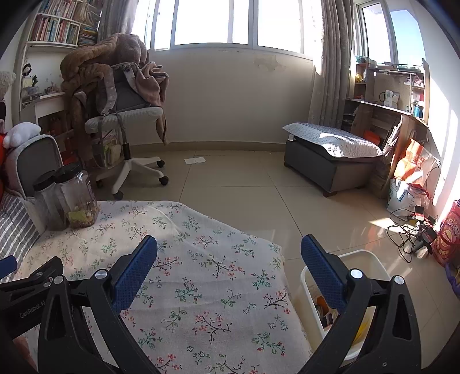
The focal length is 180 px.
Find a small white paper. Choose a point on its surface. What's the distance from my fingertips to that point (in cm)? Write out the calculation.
Where the fingertips would meet: pixel (231, 237), depth ~ 12.9 cm
Small white paper: pixel (197, 160), depth ~ 149.9 cm
Ahead = object depth - fingertip depth = 149.9 - 12.9 = 137.0 cm
Right of the fingertips ~ -28.2 cm
Down from the fingertips ~ -27.7 cm
Distance = sqrt(ahead**2 + right**2 + down**2) = sqrt(137.0**2 + (-28.2)**2 + (-27.7)**2) = 142.6 cm
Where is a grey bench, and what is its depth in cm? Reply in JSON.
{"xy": [316, 165], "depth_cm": 106.9}
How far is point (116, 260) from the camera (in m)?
0.291
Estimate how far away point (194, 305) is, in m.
0.229
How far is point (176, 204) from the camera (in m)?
0.484
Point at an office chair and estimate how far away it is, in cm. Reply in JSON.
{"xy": [126, 120], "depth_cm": 75.8}
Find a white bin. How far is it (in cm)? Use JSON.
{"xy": [359, 259], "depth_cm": 31.8}
